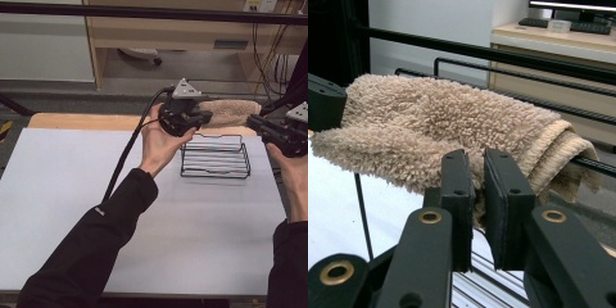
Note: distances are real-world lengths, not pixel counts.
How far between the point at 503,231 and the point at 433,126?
78 millimetres

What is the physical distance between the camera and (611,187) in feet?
5.048

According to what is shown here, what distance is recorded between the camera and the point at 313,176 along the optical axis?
1.687 ft

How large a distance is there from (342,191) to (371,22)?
1522 mm

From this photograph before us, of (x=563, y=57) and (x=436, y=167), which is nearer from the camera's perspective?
(x=436, y=167)

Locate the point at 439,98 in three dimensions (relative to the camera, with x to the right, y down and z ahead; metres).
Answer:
(-0.012, -0.030, 0.148)

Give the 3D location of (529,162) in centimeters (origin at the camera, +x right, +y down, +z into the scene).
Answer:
(2.8, 0.3, 11.8)

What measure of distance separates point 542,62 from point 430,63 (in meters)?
0.818

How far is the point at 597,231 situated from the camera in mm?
1265

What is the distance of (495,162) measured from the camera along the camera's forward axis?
96mm

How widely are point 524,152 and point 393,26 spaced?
1719 mm

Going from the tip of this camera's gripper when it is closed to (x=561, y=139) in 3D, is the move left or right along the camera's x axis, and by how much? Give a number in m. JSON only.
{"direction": "right", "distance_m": 0.039}

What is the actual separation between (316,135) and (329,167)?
43.4 cm

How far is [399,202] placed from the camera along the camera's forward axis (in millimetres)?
470

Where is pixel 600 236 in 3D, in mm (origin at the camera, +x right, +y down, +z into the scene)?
(602, 362, 1242)

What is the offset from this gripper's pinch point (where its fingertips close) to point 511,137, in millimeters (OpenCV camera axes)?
(18, -14, 15)

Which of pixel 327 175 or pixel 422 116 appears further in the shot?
pixel 327 175

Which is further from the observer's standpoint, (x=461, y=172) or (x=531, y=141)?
(x=531, y=141)

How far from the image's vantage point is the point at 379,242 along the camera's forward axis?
0.398m

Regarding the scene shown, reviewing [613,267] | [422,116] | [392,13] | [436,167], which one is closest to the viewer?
[613,267]

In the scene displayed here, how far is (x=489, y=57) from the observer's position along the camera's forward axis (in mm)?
1072

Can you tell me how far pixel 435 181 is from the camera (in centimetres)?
12.0

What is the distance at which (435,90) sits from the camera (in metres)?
0.152

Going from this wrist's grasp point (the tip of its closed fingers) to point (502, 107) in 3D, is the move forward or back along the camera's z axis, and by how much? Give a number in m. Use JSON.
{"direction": "forward", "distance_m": 0.025}

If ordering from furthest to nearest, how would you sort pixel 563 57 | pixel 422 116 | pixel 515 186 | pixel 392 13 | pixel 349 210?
pixel 392 13, pixel 563 57, pixel 349 210, pixel 422 116, pixel 515 186

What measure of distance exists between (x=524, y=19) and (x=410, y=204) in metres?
1.349

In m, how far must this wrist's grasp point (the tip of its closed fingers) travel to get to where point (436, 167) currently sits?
0.016
